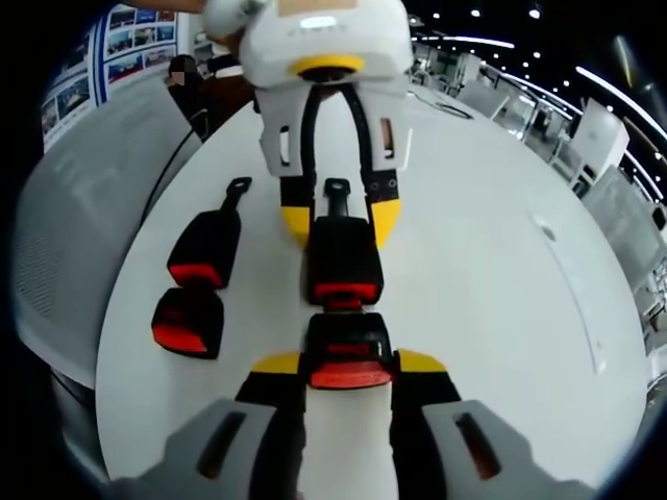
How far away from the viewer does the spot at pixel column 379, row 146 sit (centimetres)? 12.5 centimetres.
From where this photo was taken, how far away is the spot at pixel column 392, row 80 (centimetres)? 9.5 centimetres.
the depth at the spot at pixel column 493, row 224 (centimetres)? 24.1 centimetres.
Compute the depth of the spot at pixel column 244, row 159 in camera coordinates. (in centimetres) 28.5 centimetres.
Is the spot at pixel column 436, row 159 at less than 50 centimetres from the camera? Yes.
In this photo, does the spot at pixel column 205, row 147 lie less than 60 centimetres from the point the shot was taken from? Yes.
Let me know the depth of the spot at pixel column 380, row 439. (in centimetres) 10.4 centimetres.
